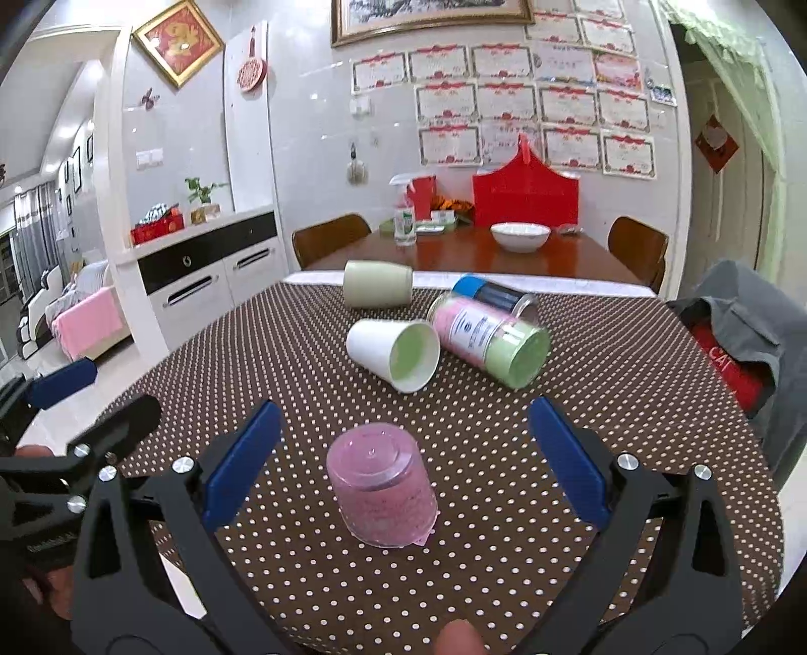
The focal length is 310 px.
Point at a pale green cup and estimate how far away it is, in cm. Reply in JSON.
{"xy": [379, 283], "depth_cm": 48.5}
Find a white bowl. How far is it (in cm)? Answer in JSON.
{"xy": [520, 236], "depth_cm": 74.8}
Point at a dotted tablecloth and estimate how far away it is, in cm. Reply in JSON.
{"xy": [505, 429], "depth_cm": 25.9}
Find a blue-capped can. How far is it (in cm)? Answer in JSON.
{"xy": [492, 295], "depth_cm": 38.3}
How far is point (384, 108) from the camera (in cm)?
122.0
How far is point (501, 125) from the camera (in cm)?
111.6
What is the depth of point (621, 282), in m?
0.55
